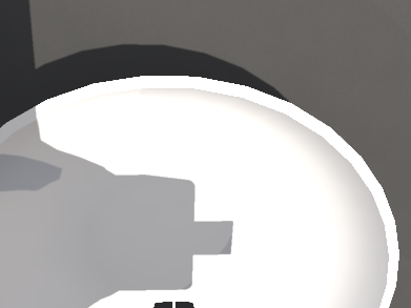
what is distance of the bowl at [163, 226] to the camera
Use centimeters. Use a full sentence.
From the lens, the bowl at [163, 226] is about 16.7 cm away.
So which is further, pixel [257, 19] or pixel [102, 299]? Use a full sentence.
Out of pixel [257, 19] and pixel [102, 299], the one further from the camera is pixel [102, 299].
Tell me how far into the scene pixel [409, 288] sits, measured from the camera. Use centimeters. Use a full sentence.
From the lens, pixel [409, 288] is about 19.4 cm away.
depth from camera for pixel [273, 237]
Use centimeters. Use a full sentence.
Pixel [273, 237] is at a depth of 17.2 cm.
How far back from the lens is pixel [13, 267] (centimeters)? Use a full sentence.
In this image, the depth of pixel [13, 267] is roughly 15.8 cm.
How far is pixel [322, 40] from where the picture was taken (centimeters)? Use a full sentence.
From the viewpoint of this photo, pixel [322, 40] is 14.6 cm away.
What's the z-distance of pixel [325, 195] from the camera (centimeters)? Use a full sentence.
Pixel [325, 195] appears at a camera distance of 15.0 cm.
